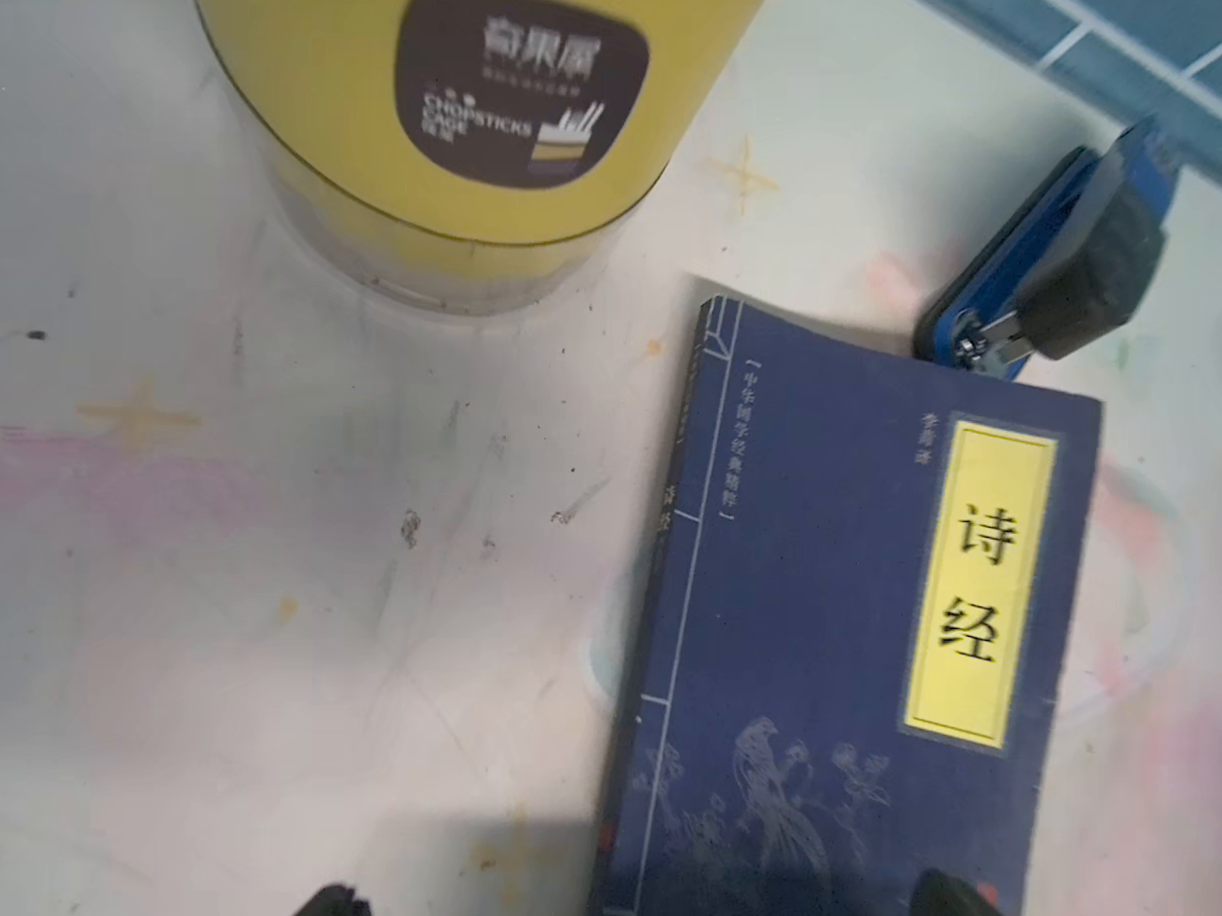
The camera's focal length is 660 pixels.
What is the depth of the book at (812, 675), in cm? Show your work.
Physical size ≈ 12.9 cm
Edges: (633, 645), (1051, 716)
Apparent size = √((1051 - 633)² + (716 - 645)²) = 424 px
Distance = focal length × physical size / apparent size = 660 × 12.9 / 424 = 20.1 cm
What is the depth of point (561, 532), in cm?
18.8
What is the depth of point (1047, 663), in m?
0.201
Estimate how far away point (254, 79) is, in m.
0.121
